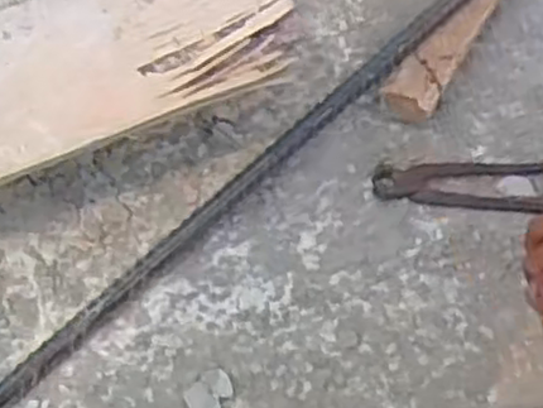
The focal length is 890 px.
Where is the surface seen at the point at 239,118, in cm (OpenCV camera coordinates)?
(-3.1, -8.1, 83.9)

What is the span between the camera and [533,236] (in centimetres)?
66.9

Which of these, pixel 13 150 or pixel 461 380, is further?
pixel 461 380

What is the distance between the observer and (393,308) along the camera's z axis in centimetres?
74.0

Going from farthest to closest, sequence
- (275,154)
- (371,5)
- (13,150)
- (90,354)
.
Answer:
(371,5) > (275,154) > (90,354) > (13,150)

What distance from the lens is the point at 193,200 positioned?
793mm

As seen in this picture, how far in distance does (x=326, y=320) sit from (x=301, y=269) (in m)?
0.05

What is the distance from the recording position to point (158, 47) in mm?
686

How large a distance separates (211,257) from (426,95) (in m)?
0.24

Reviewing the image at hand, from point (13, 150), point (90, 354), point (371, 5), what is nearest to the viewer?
point (13, 150)

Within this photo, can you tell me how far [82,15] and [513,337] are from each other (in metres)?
0.43

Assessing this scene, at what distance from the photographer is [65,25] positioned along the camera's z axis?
2.296 feet

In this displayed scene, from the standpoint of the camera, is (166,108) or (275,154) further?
(275,154)

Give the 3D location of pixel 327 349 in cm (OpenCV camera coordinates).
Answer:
(4.3, 11.4, 72.0)

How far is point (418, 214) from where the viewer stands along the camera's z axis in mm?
784

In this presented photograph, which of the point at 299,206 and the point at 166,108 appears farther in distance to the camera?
the point at 299,206

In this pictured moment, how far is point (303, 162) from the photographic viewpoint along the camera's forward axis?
811 millimetres

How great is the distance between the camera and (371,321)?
2.408 feet

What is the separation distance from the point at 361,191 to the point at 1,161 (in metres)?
0.32

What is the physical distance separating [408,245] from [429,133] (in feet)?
0.40

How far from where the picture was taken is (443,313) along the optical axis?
0.74m

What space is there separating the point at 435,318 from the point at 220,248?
0.18 metres

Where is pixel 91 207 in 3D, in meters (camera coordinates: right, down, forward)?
(-0.159, 0.003, 0.774)
